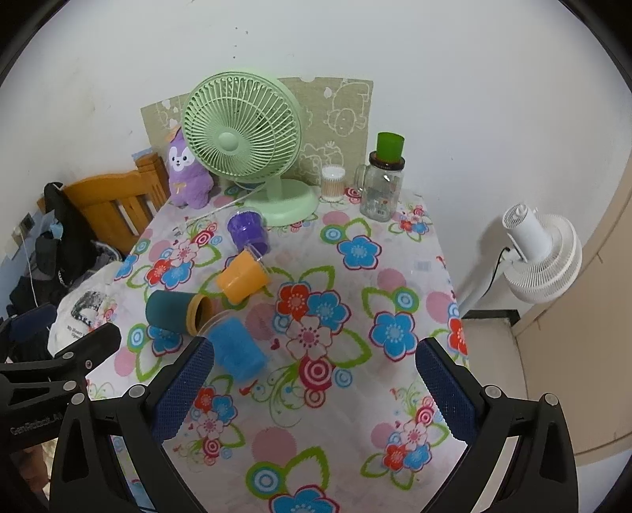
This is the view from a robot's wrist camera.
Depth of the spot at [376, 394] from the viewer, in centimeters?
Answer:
29.6 centimeters
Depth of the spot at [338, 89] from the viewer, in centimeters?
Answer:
42.7 centimeters
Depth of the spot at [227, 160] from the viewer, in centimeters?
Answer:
36.3 centimeters
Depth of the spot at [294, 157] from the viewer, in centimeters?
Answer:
37.6 centimeters
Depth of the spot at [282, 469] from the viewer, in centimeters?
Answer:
23.1 centimeters
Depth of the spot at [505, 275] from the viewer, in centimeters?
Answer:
56.5 centimeters
